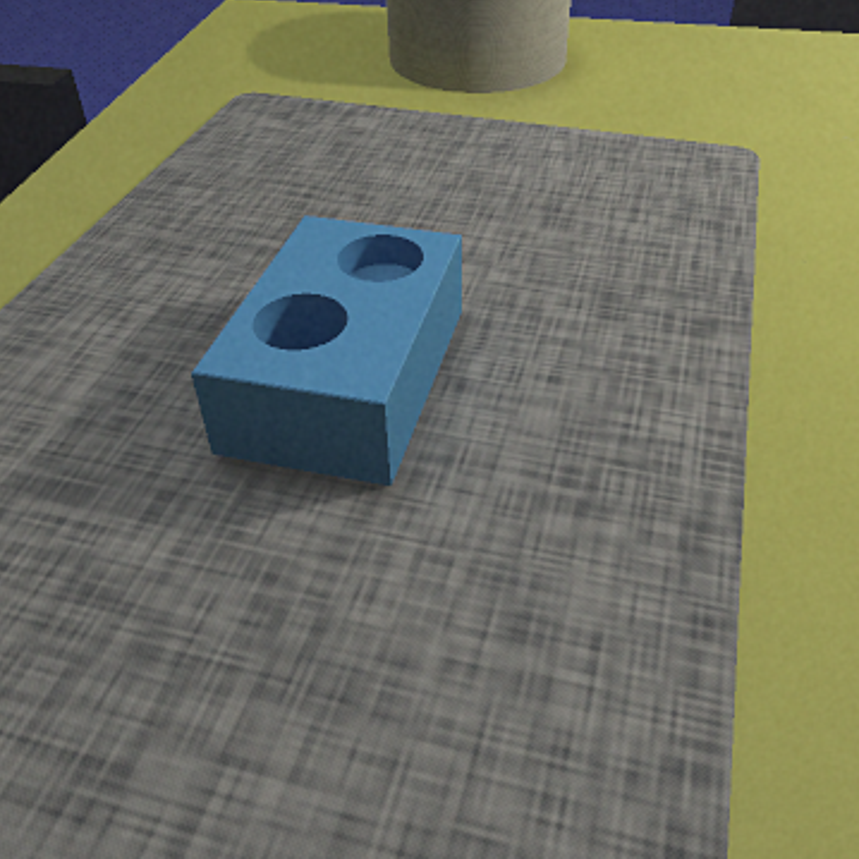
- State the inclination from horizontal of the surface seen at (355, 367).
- 0°
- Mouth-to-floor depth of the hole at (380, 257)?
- 11 millimetres
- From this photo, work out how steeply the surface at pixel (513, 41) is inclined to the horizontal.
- 90°
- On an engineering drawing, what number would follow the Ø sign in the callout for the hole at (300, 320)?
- 28 millimetres
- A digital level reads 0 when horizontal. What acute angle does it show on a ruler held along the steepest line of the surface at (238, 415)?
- 90°
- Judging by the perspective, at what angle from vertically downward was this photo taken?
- 47°
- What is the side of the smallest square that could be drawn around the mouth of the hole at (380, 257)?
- 28 millimetres
